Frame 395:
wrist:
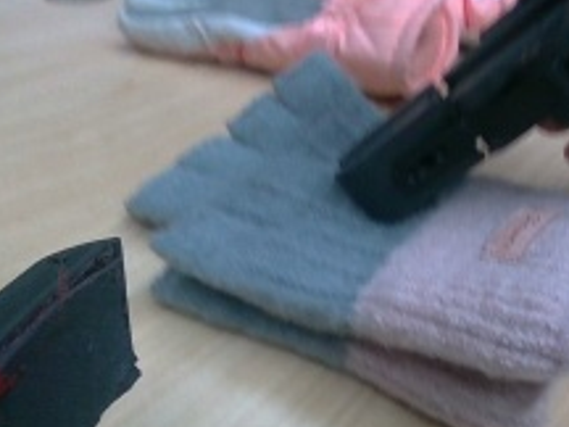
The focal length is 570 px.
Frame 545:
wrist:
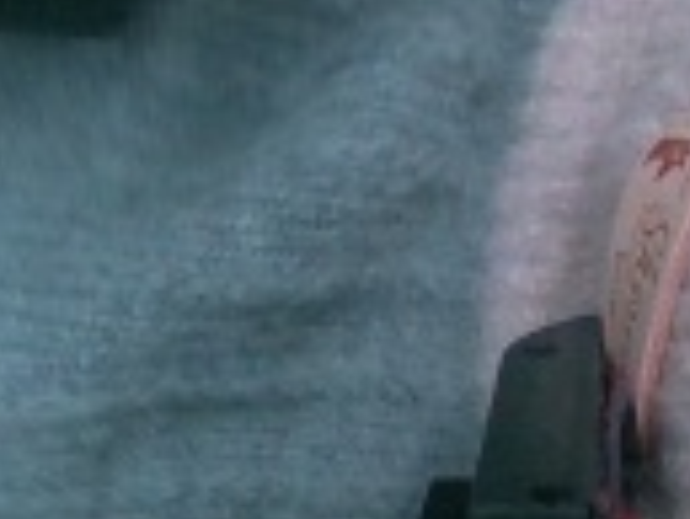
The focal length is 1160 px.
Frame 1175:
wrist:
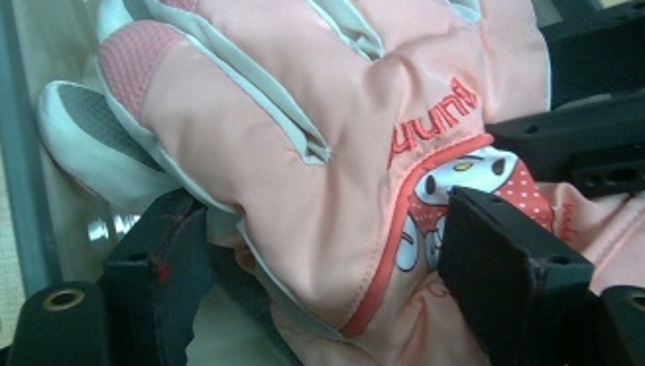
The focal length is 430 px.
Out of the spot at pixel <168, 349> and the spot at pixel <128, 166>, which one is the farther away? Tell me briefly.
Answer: I think the spot at pixel <128, 166>.
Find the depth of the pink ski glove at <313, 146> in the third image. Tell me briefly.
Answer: Maybe 0.09 meters.
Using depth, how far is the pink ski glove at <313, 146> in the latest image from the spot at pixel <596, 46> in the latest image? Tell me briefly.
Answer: I get 0.09 meters.
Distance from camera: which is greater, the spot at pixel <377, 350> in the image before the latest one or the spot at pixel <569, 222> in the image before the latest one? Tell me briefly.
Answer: That's the spot at pixel <377, 350> in the image before the latest one.
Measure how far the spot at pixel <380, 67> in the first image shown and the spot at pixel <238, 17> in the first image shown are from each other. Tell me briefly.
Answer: They're about 0.09 meters apart.
